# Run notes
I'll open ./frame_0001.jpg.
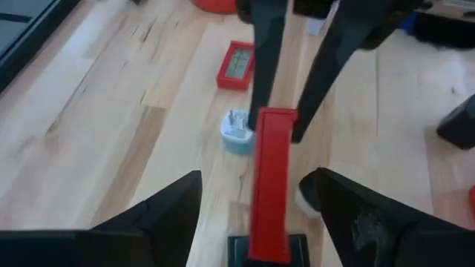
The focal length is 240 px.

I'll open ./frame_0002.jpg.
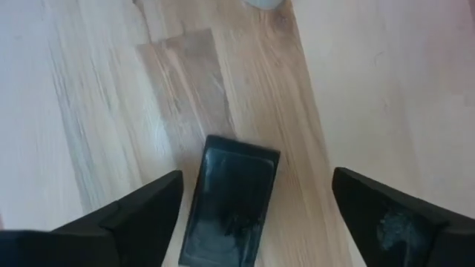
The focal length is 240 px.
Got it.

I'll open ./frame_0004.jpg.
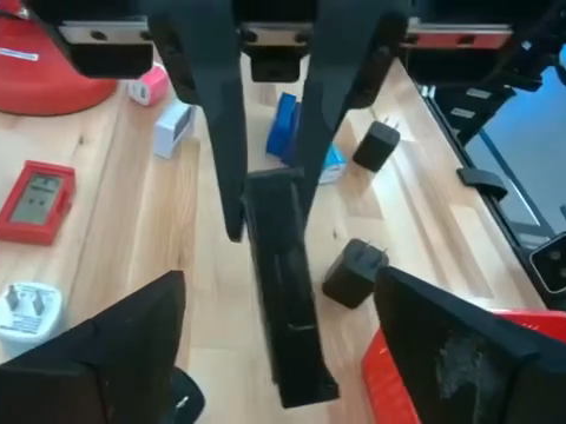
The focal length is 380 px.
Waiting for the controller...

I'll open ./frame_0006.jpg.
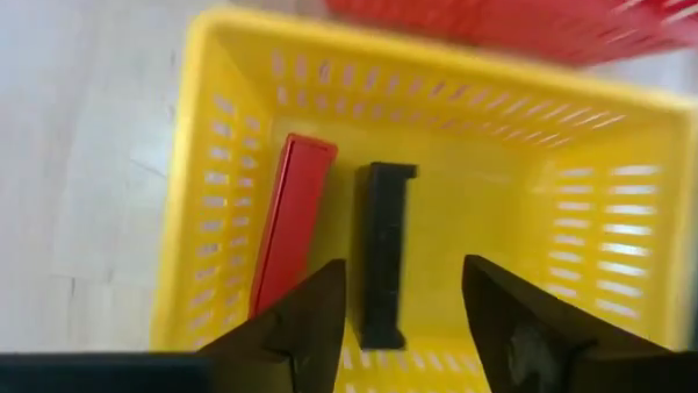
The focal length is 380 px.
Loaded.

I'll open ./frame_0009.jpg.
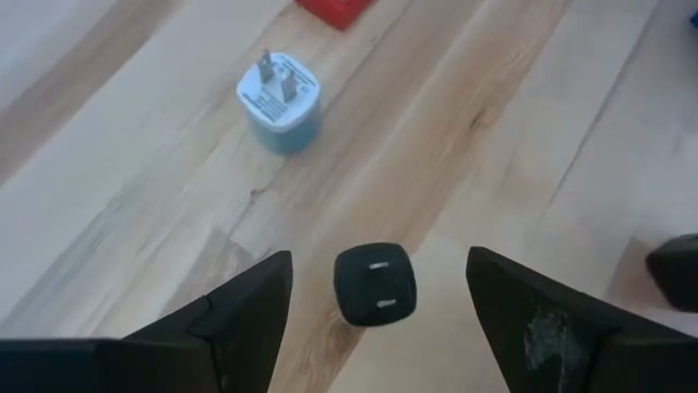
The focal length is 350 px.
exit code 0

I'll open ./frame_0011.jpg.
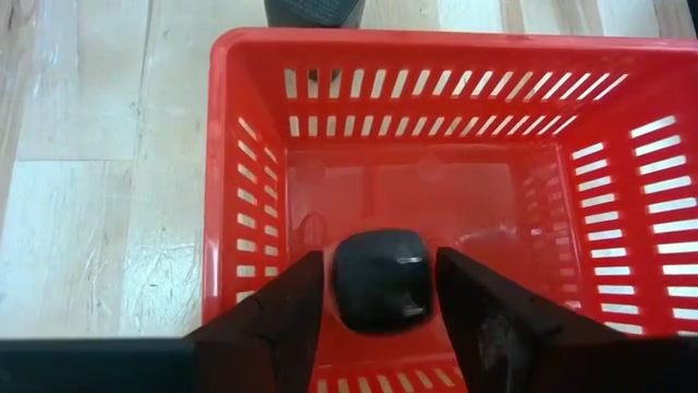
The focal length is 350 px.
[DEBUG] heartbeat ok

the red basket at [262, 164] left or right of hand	Left
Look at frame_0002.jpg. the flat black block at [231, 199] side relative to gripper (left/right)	Left
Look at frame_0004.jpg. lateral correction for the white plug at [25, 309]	Left
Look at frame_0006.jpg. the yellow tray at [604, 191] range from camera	5.5 inches
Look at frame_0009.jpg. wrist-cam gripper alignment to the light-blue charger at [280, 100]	1.5 inches to the left / 1.7 inches up
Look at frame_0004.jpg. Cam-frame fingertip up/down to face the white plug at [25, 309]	Down
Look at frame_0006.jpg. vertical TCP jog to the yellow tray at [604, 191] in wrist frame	0.5 inches up
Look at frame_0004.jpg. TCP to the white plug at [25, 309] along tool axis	2.7 inches
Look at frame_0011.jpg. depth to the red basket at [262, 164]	4.6 inches
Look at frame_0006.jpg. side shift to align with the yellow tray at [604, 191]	3.0 inches to the right
